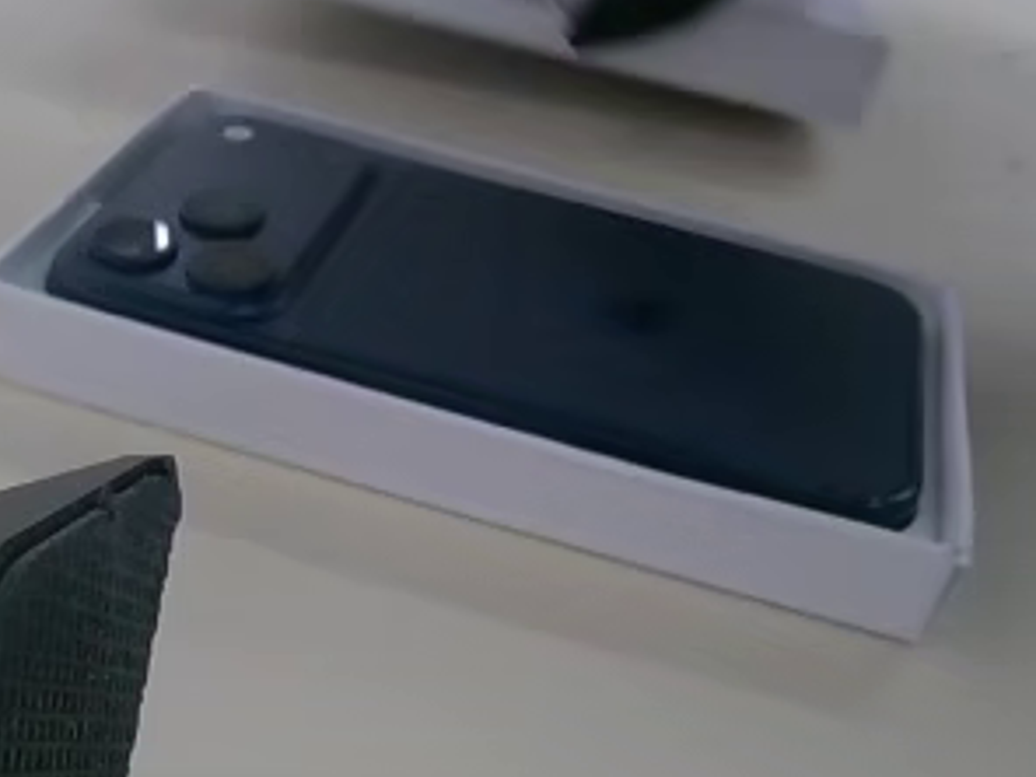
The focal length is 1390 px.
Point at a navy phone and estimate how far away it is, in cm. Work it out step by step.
Position in the image: (600, 379)
Edges: (106, 198), (921, 417)
Apparent size = √((921 − 106)² + (417 − 198)²) = 844 px
True size ≈ 15.4 cm
Depth = focal length × true size / apparent size = 1390 × 15.4 / 844 = 25.4 cm
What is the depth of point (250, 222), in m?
0.253
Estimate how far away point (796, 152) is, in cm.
37.5
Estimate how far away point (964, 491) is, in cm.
23.3
